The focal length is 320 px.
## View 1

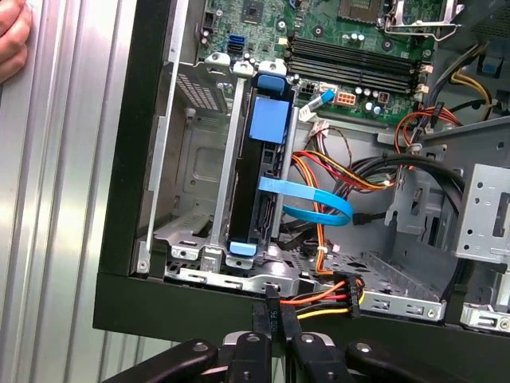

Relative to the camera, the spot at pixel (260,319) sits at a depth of 0.13 m.
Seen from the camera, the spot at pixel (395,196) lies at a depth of 0.30 m.
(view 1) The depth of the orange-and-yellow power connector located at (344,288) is 0.18 m.
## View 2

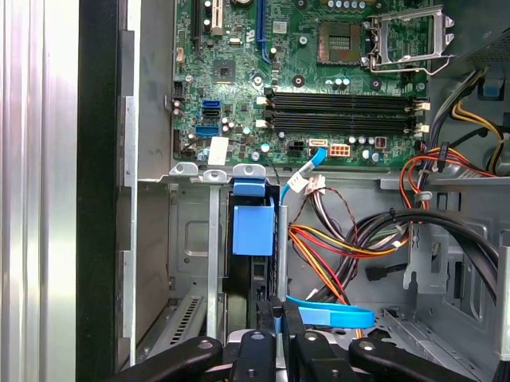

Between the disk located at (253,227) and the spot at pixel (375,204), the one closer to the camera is the disk located at (253,227).
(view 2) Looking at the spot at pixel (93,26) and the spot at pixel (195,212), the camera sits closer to the spot at pixel (93,26).
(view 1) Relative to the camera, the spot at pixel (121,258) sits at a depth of 0.18 m.
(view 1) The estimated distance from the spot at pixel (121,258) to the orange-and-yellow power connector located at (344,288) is 0.13 m.
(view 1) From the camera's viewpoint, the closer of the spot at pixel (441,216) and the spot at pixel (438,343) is the spot at pixel (438,343).
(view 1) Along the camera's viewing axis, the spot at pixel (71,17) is 0.34 m out.
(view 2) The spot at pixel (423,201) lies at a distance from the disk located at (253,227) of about 0.19 m.
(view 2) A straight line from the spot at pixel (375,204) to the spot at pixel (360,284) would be 0.09 m long.
